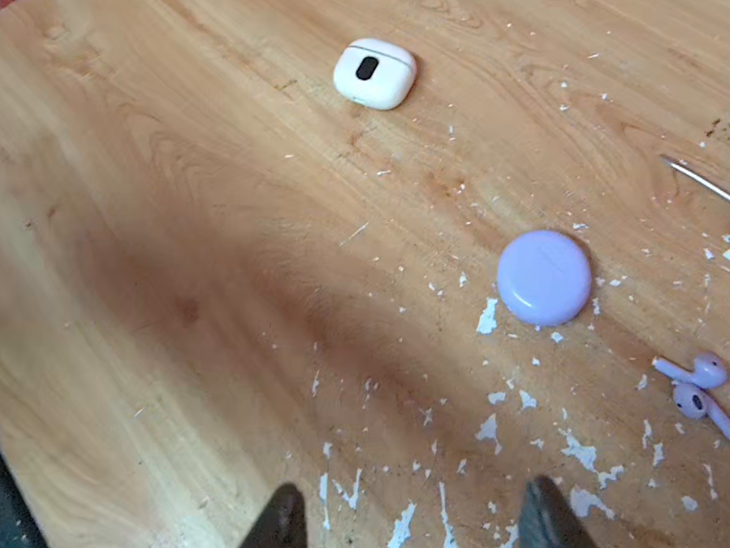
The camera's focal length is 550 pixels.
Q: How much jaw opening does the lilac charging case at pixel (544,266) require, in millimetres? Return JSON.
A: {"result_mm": 48}
